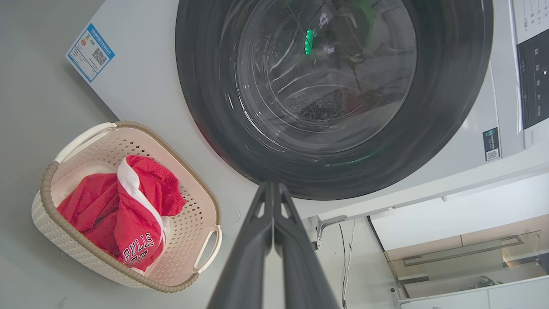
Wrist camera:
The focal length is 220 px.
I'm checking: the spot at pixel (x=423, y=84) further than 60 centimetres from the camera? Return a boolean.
False
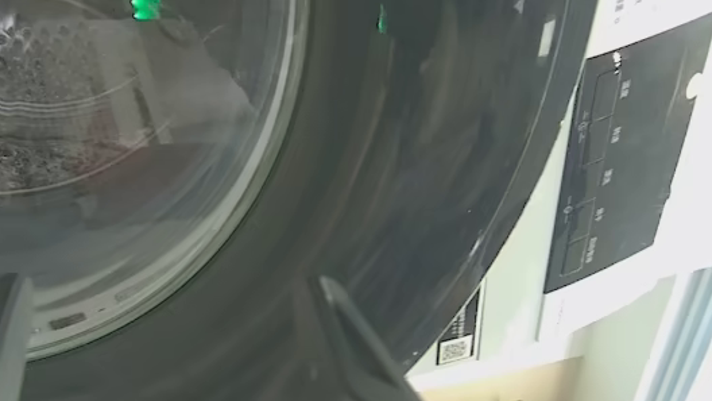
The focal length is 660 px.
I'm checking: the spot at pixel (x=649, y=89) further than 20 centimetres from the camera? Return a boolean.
True
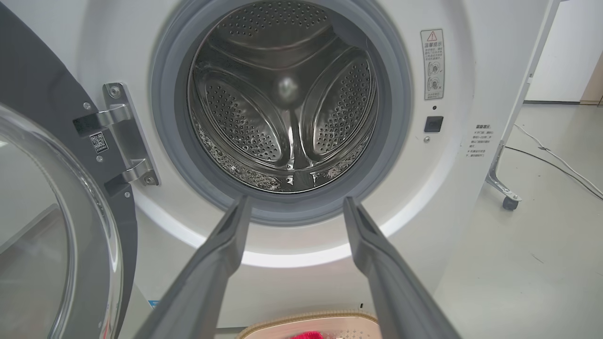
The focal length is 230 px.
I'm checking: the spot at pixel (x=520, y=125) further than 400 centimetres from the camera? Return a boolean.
False
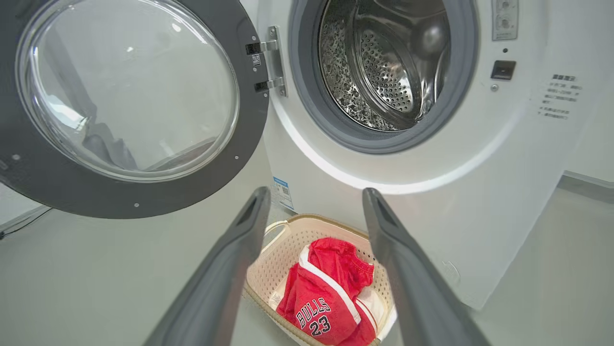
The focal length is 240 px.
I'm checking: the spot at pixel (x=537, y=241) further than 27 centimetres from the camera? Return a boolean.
True
